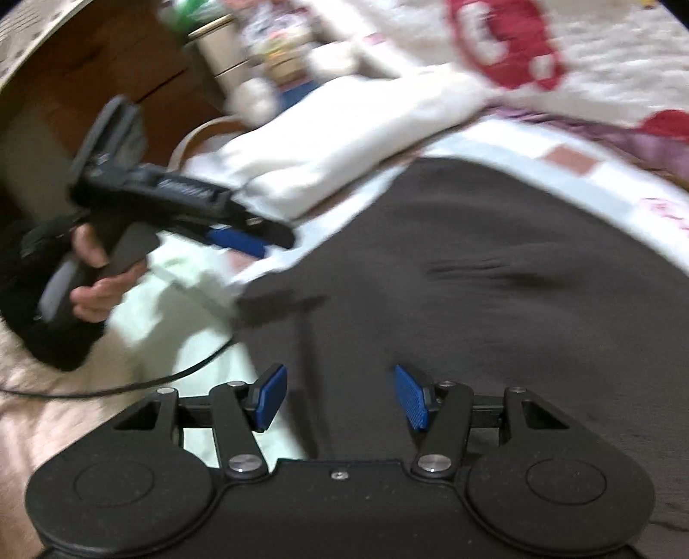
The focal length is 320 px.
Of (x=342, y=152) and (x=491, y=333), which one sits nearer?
(x=491, y=333)

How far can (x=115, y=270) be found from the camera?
18.7 centimetres

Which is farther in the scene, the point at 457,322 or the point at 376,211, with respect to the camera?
the point at 376,211

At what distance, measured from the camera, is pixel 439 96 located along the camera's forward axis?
367 millimetres

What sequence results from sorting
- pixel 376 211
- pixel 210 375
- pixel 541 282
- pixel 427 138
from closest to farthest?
pixel 541 282
pixel 210 375
pixel 376 211
pixel 427 138

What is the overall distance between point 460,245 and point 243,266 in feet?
0.746

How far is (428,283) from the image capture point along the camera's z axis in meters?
0.227

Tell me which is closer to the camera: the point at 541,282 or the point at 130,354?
the point at 541,282

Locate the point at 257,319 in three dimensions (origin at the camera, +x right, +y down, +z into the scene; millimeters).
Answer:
(-74, 19, 275)

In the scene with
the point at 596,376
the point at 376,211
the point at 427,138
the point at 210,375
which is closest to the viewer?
the point at 596,376

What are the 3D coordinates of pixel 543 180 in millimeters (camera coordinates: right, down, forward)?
(216, -126, 280)

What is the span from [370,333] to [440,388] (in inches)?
4.93

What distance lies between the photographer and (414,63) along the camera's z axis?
20.97 inches

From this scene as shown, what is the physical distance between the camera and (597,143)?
0.949 feet

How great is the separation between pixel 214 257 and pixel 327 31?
0.647 m

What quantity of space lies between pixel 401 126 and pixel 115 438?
0.417 meters

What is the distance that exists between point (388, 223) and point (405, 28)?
0.530 metres

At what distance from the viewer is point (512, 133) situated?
1.170 ft

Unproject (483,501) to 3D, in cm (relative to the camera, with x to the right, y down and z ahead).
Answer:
(2.4, 3.5, 4.3)

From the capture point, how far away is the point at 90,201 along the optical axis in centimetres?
15.7

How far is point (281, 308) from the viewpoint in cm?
27.3

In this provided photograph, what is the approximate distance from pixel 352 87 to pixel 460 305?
386mm

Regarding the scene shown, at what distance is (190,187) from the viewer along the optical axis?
0.545ft
